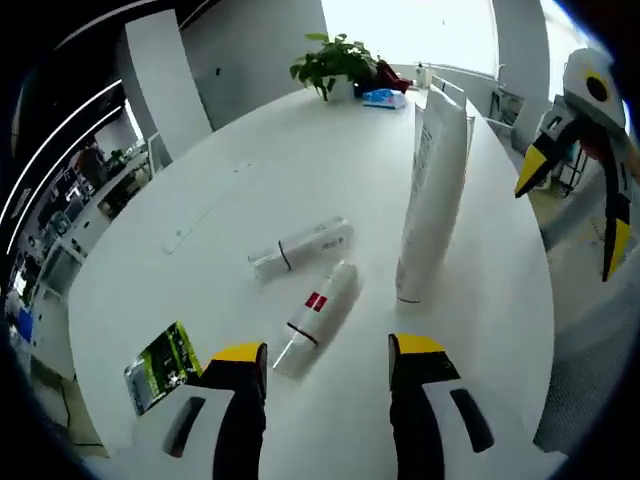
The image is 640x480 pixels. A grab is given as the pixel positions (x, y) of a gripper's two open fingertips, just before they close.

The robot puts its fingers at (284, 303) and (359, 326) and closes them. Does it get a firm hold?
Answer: Yes

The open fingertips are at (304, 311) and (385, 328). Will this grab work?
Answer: No

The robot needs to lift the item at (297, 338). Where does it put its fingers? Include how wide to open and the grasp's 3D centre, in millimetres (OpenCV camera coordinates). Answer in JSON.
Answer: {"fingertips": [[296, 307], [339, 333]], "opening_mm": 51, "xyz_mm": [-8, 75, 190]}

